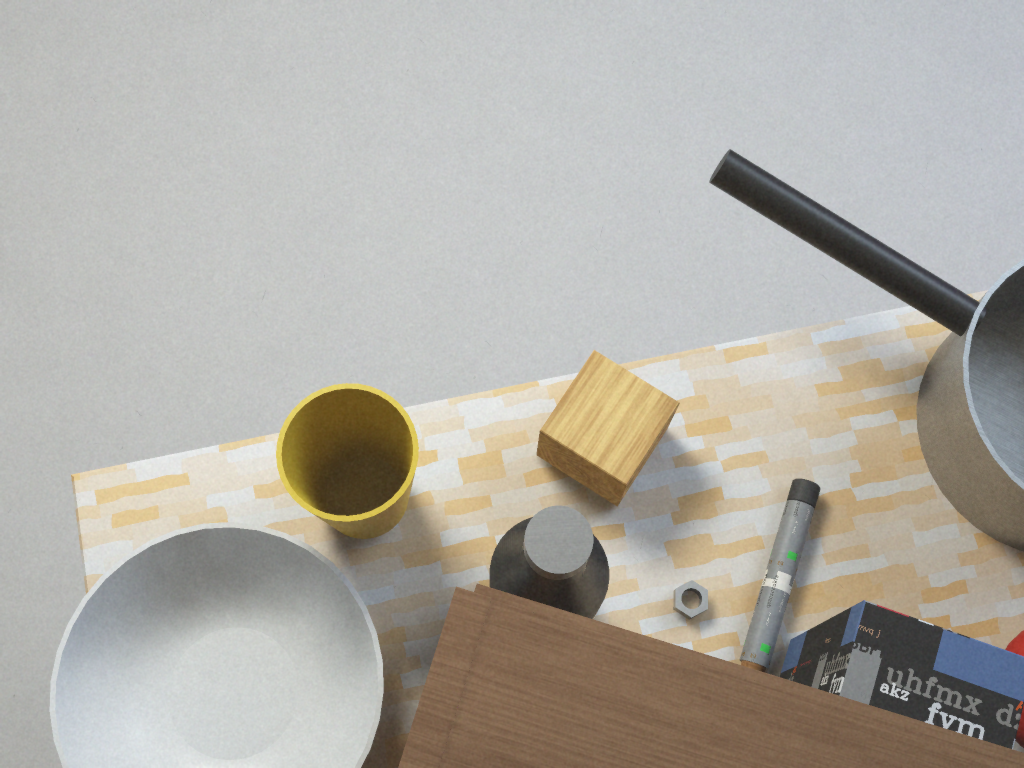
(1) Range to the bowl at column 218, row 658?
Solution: 0.801 m.
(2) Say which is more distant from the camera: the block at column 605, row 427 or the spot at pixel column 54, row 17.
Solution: The spot at pixel column 54, row 17.
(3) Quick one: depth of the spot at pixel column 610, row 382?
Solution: 0.797 m.
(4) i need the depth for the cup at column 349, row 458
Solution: 0.835 m.
